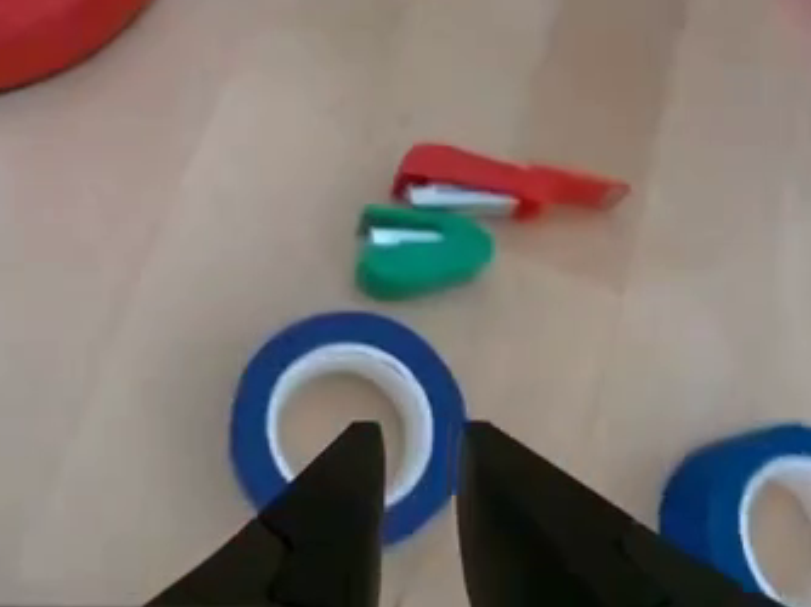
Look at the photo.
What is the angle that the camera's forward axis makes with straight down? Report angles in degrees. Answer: 22
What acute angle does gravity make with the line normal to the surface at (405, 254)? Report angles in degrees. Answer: 5
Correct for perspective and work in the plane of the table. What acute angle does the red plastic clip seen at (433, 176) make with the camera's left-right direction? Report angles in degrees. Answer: 2
